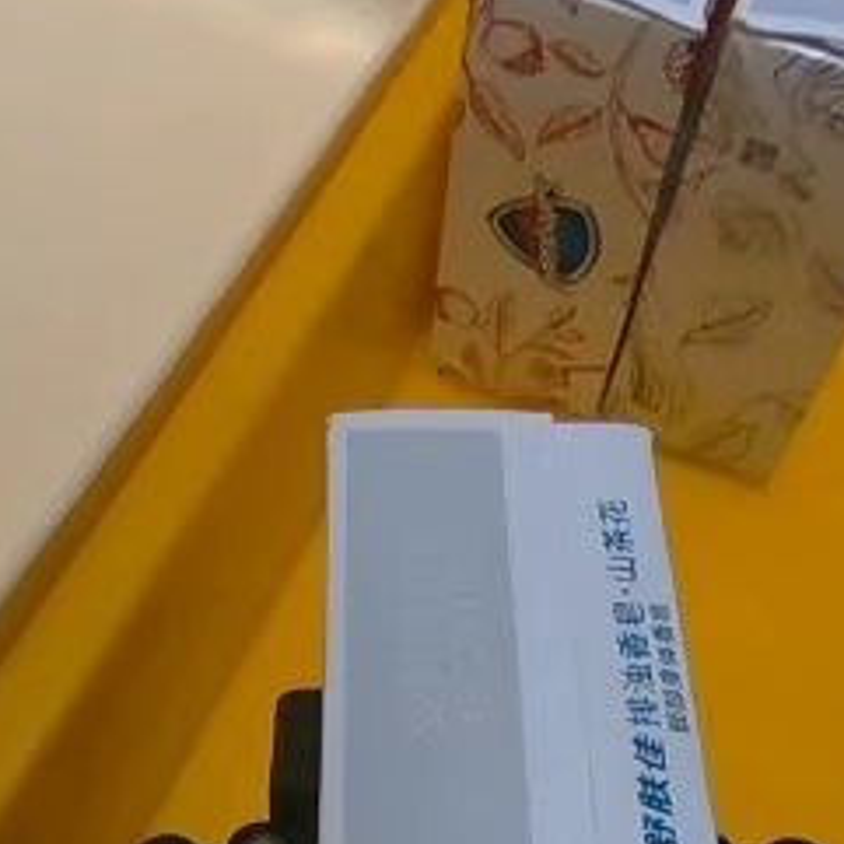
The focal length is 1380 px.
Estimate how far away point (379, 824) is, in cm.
12.5
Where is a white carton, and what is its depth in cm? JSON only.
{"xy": [516, 835], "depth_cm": 12.4}
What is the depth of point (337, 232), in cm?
20.6
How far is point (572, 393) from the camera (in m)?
0.26
